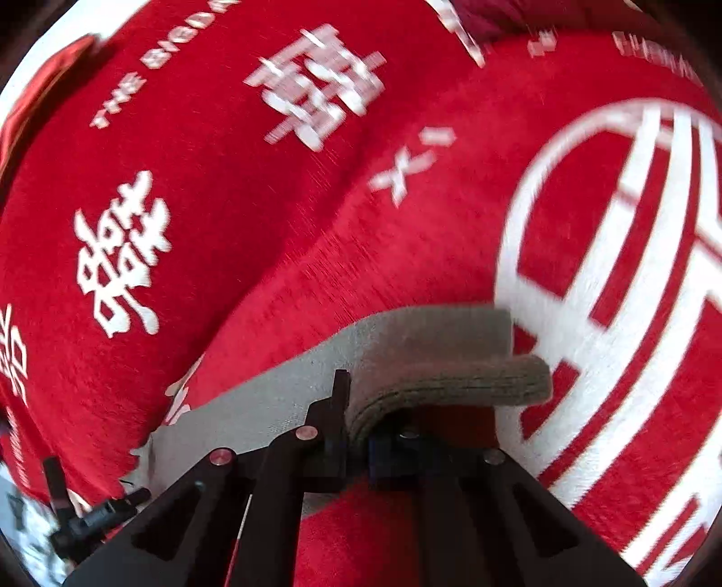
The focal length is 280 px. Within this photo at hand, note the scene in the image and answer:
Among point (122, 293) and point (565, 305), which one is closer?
point (565, 305)

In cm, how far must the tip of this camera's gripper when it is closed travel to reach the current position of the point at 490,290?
8.5

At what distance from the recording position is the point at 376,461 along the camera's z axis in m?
0.072

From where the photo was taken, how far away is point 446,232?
0.174 metres

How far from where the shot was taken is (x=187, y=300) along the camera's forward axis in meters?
0.295

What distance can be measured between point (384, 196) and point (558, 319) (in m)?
0.191

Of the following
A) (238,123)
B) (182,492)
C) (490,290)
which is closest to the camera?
(182,492)

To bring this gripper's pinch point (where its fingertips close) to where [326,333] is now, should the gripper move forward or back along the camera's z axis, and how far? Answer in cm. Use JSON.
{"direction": "forward", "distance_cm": 7.3}

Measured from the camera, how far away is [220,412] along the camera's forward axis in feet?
0.654

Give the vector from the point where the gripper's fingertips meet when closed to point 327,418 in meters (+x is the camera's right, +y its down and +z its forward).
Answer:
(-0.010, 0.001, -0.042)

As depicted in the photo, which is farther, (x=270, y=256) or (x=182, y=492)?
(x=270, y=256)

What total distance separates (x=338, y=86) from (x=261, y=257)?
0.237 metres

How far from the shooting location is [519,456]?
8.9 centimetres

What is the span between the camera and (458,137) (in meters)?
0.207

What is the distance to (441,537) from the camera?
4.2 cm

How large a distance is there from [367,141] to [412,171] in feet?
0.354

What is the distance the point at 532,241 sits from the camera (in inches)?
4.88

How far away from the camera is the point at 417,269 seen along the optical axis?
0.593ft

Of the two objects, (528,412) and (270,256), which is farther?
(270,256)

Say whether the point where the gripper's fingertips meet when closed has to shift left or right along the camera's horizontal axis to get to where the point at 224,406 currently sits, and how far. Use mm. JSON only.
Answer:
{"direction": "left", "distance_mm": 108}

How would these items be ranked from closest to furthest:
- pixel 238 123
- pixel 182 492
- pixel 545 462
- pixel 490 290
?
pixel 182 492, pixel 545 462, pixel 490 290, pixel 238 123

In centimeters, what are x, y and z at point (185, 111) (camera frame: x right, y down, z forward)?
(-20.4, -23.6, 22.5)

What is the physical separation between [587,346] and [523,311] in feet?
0.125

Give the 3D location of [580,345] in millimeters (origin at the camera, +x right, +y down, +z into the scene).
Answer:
(98, 16, 90)

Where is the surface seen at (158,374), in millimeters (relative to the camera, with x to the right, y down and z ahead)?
(-280, 96, 314)

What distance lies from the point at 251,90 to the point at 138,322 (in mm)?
316

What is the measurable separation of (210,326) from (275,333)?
154 mm
